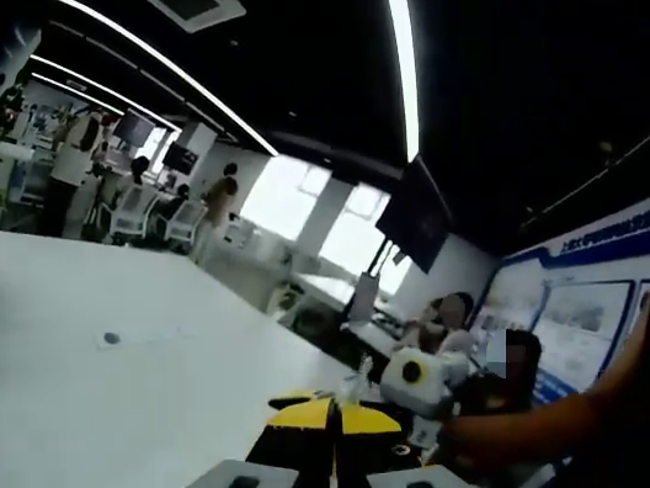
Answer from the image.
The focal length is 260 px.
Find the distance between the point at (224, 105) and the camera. Looks like 12.3 feet.
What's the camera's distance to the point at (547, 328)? Approximately 5.1 feet.
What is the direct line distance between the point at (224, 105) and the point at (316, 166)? My estimate is 7.7 feet.
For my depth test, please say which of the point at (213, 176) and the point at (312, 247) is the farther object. The point at (213, 176) lies farther out.
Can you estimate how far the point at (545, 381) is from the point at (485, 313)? 7.7 feet or so.
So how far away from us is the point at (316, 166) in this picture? Looks like 17.6 feet.
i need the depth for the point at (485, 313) Somewhere near 10.9 feet.
